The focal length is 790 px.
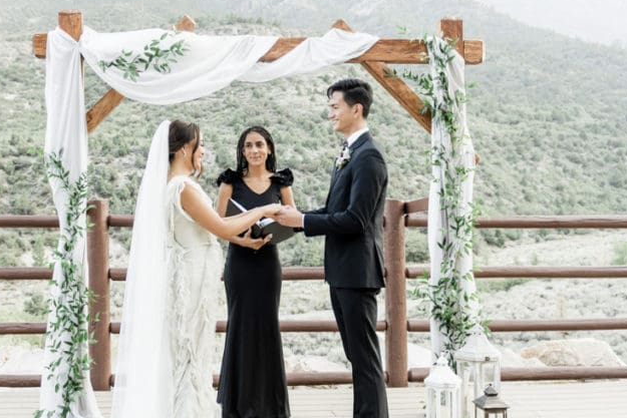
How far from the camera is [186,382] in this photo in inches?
146

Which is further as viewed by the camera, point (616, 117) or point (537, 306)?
point (616, 117)

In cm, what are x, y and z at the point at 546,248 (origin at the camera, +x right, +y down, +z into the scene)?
(554, 94, 1935)

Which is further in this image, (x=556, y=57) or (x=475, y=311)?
(x=556, y=57)

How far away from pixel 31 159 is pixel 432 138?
16453mm

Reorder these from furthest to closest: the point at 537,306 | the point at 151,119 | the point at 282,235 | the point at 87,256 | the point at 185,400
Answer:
the point at 151,119 > the point at 537,306 > the point at 87,256 > the point at 282,235 > the point at 185,400

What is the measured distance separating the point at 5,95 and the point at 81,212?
22.5 metres

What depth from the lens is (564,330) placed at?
238 inches

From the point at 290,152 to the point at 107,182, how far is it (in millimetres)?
4615

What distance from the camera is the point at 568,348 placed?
8.12 m

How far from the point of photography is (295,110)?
21888 millimetres

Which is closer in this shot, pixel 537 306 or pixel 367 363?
pixel 367 363

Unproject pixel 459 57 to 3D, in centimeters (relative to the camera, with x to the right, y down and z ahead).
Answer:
(96, -100, 530)

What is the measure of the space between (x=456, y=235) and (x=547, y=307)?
33.8 feet

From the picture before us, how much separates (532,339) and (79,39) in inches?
433

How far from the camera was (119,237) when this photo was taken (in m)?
16.7

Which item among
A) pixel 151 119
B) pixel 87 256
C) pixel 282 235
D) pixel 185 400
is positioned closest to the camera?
pixel 185 400

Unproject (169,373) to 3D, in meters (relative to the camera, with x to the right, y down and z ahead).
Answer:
(-0.69, 0.78, 3.70)

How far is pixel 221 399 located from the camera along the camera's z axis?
186 inches

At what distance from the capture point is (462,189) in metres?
5.33

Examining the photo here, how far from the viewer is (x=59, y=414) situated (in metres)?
4.61

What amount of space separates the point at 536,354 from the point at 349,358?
475 cm

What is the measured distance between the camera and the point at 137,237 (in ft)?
12.3
